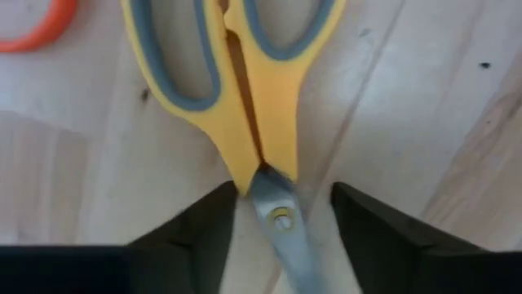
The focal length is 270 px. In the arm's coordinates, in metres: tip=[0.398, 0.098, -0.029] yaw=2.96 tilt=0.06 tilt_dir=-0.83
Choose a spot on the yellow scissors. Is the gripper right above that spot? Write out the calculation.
Yellow scissors: at (237, 91)
Spot straight below the gripper: (286, 193)
Error right in the image: about -0.017 m
Error up in the image: about 0.043 m
Image right, in the arm's axes = (cos(yaw), sin(yaw)) = (cos(2.96), sin(2.96)) = (-0.984, 0.181)
Image up, in the arm's axes = (-sin(yaw), cos(yaw)) = (-0.181, -0.984)
Move = error right * image right + error up * image up = -0.017 * (-0.984, 0.181) + 0.043 * (-0.181, -0.984) = (0.009, -0.045) m
New position = tip + move = (0.398, 0.098) + (0.009, -0.045) = (0.407, 0.053) m
Length of the move = sqrt(0.009^2 + (-0.045)^2) = 0.046 m
Lined up (within 0.02 m)? 0.046 >= 0.02, so no
